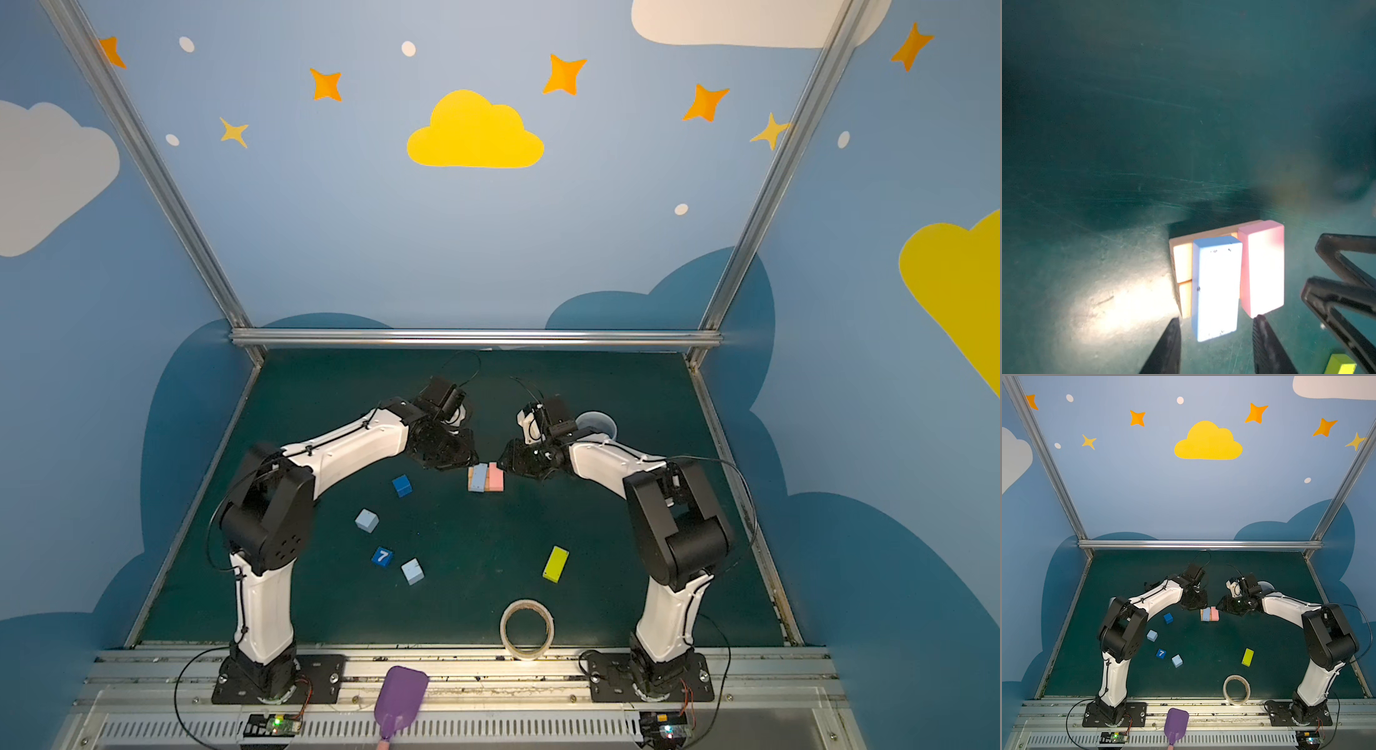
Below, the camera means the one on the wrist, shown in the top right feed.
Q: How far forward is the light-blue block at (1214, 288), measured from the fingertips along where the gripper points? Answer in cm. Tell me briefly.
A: 3.3 cm from the fingertips.
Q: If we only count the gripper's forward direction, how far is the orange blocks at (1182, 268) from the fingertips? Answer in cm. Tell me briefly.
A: Approximately 4.2 cm.
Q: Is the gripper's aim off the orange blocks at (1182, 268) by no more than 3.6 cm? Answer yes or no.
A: yes
